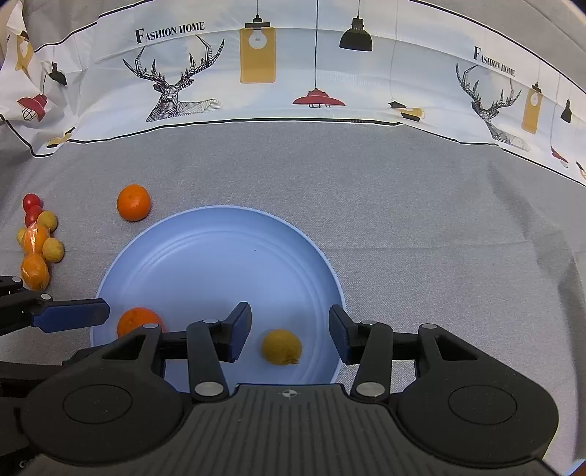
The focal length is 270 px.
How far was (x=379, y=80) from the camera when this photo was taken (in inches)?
16.43

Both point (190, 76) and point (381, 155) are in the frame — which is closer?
point (381, 155)

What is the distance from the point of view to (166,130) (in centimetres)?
34.8

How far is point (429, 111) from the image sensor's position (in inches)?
15.12

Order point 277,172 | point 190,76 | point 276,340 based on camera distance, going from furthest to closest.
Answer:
point 190,76
point 277,172
point 276,340

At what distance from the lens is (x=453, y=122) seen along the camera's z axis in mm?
391

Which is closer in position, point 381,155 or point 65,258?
point 65,258

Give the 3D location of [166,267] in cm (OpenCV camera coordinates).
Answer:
(-11.2, 2.0, 22.9)

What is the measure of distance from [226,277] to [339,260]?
102 mm

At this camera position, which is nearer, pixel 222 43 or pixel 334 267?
pixel 334 267

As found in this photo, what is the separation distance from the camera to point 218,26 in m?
0.347

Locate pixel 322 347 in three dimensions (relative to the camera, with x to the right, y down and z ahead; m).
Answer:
(0.023, 0.075, 0.192)

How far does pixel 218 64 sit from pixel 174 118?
142 mm

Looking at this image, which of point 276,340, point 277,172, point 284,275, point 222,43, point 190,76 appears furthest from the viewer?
point 190,76

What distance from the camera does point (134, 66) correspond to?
0.371 m

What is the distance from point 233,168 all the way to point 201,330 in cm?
25.0

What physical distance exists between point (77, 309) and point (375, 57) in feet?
1.762

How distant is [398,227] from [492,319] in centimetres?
14.1

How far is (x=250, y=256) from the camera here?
0.779ft

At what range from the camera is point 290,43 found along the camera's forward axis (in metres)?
0.378

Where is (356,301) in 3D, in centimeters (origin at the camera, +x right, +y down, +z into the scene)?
(5.5, 4.7, 22.5)

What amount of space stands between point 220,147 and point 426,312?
0.300m

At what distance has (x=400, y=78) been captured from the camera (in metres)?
0.410
